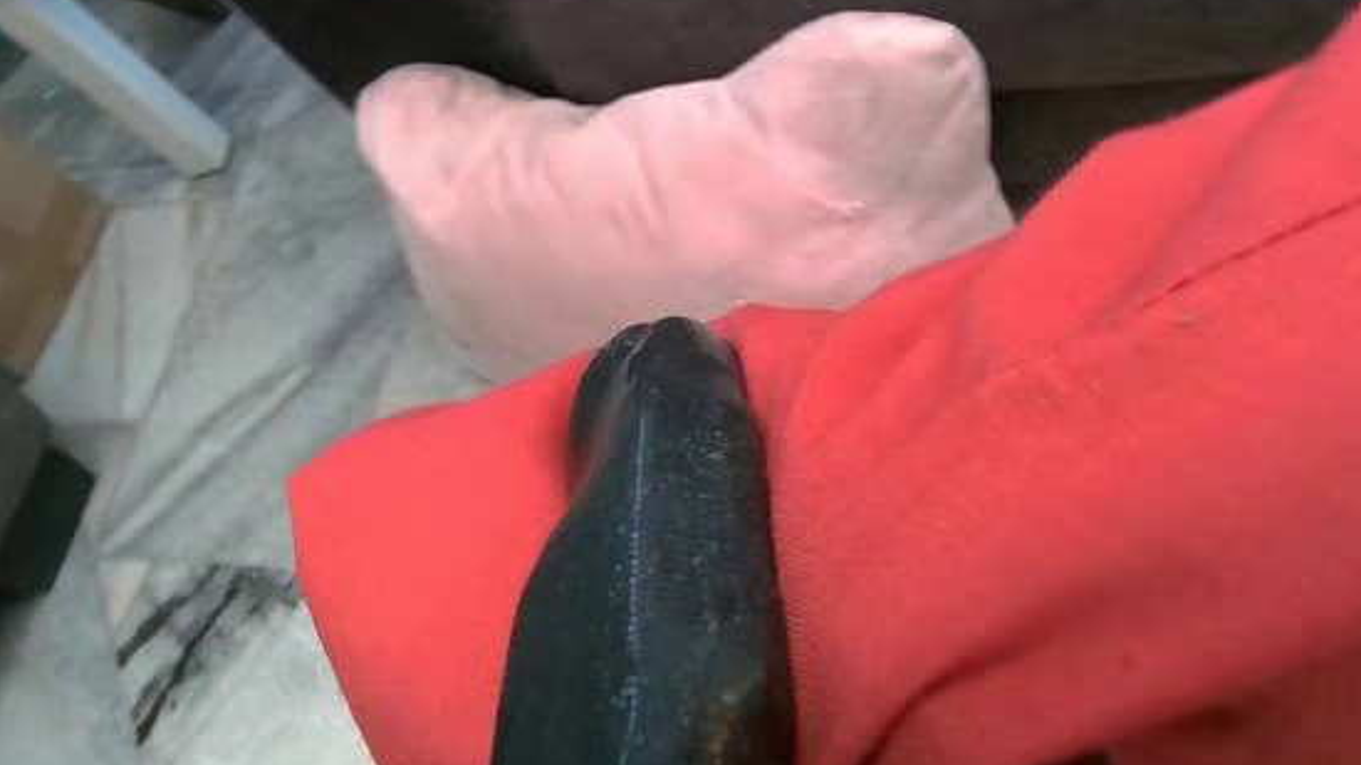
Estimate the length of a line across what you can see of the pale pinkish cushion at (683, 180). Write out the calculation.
True size ≈ 36.7 cm
Edge pixels: (402, 233), (988, 124)
Size in pixels = √((988 - 402)² + (233 - 124)²) = 596 px
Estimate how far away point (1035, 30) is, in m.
0.522
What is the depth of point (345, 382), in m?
0.934
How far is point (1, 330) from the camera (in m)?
1.049
